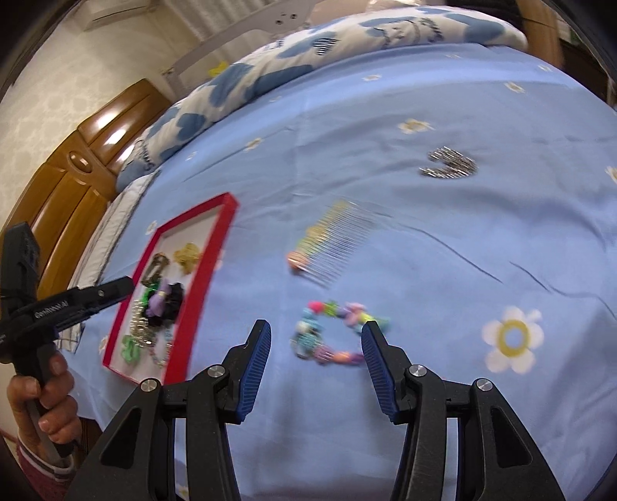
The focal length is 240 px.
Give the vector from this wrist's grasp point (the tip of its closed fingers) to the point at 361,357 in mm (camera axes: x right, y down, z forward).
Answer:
(31, 25, 19)

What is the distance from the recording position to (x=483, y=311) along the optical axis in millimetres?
128

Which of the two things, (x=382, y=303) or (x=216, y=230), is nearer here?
(x=382, y=303)

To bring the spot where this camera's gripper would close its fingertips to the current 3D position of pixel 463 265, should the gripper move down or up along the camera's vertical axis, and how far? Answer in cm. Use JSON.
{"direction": "up", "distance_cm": 3.6}

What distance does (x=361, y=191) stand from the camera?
9.61 inches

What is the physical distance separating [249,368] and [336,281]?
124 mm

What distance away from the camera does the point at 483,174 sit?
0.187 m

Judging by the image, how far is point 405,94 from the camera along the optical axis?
0.332 metres

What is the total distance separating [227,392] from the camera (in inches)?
2.74

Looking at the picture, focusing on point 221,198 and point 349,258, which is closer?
point 349,258

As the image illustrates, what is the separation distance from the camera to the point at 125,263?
46.0 centimetres

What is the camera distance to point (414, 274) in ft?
0.553

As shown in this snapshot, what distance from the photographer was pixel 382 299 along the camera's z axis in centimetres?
16.9

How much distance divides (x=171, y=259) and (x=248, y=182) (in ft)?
0.599

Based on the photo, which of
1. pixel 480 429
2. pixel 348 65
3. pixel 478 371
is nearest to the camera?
pixel 480 429

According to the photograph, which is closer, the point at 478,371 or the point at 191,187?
the point at 478,371

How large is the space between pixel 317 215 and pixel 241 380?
203mm

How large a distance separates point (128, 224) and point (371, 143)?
2.601 ft

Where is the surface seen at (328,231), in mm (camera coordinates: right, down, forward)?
(14, -32, 230)

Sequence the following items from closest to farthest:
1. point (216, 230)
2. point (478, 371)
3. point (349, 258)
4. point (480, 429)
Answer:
point (480, 429) < point (478, 371) < point (349, 258) < point (216, 230)

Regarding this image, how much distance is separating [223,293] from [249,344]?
6.50 inches

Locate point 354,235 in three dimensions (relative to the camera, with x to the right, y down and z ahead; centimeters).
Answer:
(3.8, -2.7, 21.5)

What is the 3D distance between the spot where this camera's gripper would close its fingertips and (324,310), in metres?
0.053

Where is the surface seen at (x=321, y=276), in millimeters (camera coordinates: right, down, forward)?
(6, 10, 205)

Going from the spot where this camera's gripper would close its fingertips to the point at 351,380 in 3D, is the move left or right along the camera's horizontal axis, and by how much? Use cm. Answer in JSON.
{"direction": "right", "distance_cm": 2.4}

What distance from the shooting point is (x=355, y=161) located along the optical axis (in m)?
0.278

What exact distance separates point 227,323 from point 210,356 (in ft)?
0.124
